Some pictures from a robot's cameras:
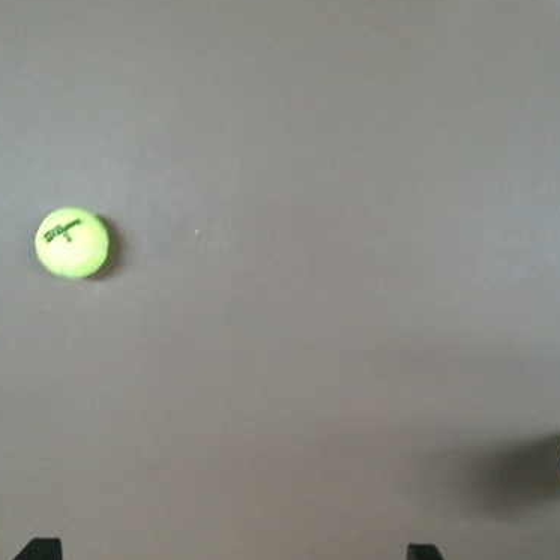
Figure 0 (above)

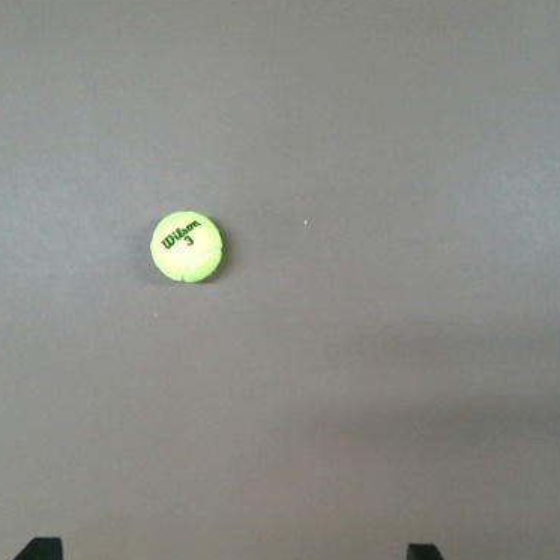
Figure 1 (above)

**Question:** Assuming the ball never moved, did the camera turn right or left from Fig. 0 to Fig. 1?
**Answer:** left

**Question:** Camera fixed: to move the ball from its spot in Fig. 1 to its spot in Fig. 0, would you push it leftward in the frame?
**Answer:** yes

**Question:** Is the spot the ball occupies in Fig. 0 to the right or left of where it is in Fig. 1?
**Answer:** left

